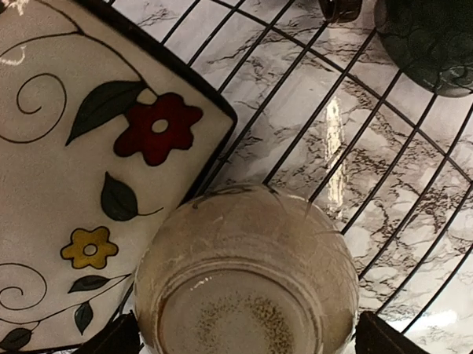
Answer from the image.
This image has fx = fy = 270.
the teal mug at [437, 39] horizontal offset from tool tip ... right: 8.6 centimetres
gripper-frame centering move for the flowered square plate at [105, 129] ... left: 6.1 centimetres and up: 6.9 centimetres
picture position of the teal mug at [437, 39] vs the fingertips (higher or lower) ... higher
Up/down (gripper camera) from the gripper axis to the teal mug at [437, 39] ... up
